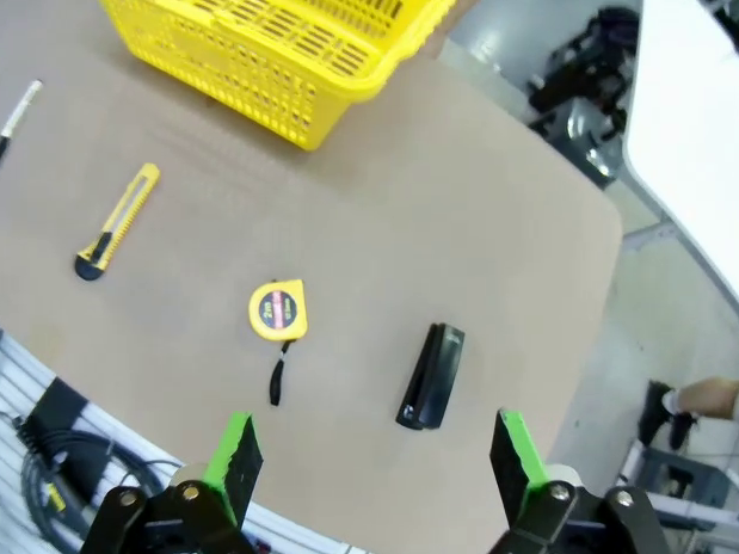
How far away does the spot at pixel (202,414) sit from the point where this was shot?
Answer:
about 404 mm
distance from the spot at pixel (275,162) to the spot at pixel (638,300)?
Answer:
about 1892 mm
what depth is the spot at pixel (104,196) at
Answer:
about 411 mm
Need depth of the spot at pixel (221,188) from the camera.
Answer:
about 449 mm
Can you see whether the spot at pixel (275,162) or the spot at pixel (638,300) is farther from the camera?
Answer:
the spot at pixel (638,300)
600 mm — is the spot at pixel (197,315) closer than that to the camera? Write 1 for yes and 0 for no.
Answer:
1
